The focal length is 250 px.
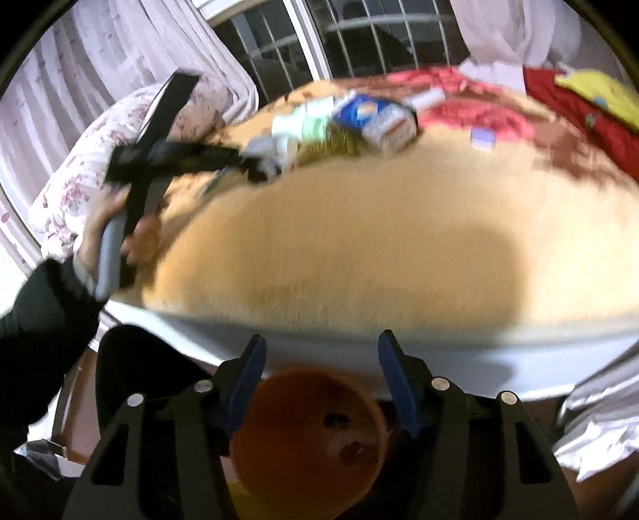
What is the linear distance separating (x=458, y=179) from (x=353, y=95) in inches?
8.24

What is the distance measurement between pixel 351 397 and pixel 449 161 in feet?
1.618

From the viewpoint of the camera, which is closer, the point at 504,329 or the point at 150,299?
the point at 504,329

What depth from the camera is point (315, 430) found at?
0.493 m

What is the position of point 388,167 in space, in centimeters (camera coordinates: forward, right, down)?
(19.8, 6.0, -9.7)

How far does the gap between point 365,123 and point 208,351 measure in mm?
570

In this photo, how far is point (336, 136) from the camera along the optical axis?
0.275m

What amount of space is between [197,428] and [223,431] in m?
0.010

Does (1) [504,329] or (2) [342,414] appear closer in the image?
(1) [504,329]

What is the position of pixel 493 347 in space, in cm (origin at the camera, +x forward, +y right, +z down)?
(14.4, 12.7, 5.2)

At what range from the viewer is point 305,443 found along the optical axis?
1.574 ft

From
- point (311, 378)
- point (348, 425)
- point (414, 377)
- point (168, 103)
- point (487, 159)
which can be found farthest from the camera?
point (348, 425)

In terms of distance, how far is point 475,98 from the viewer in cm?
32.5

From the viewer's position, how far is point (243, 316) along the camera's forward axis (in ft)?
0.589

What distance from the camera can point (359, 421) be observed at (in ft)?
1.553

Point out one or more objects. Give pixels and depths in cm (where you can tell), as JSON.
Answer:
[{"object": "orange bin", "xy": [308, 436], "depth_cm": 48.8}, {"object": "floral pillow", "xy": [100, 159]}]

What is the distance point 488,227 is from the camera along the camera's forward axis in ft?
0.385

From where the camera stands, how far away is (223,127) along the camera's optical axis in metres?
0.623
